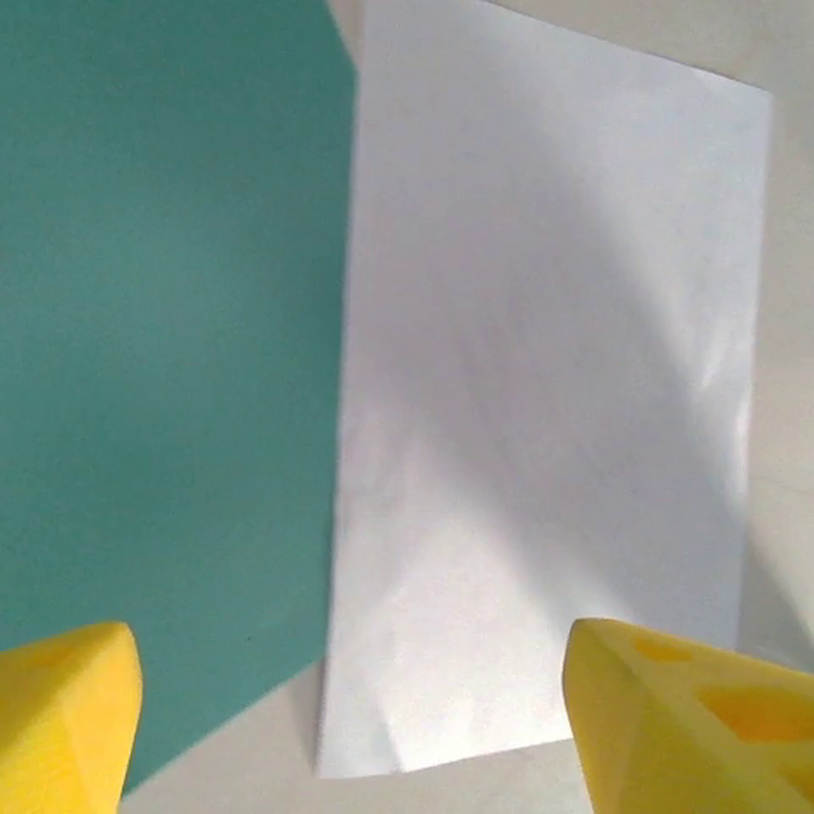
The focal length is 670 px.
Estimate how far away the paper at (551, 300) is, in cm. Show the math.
True size ≈ 29.6 cm
Endpoints: (525, 745), (568, 32)
Size in pixels = √((568 - 525)² + (745 - 32)²) = 714 px
Distance from the camera = focal length · true size / size in pixels = 670 · 29.6 / 714 = 27.8 cm
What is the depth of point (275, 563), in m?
0.234
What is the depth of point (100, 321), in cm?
21.0
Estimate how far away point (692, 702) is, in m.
0.066
